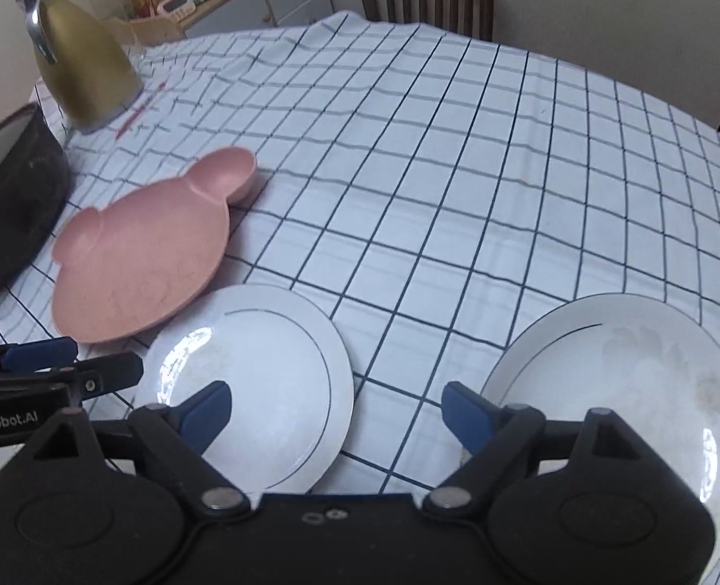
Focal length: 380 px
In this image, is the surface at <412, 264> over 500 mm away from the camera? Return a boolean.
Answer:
False
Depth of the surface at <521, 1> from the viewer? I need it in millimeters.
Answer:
Roughly 768 mm
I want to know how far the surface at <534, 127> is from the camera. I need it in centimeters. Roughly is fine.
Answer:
Roughly 32 cm
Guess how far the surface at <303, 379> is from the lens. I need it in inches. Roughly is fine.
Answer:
Roughly 9 in
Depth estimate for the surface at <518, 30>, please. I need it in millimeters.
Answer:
Roughly 855 mm
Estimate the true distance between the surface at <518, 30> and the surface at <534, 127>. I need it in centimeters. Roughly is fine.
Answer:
Roughly 85 cm
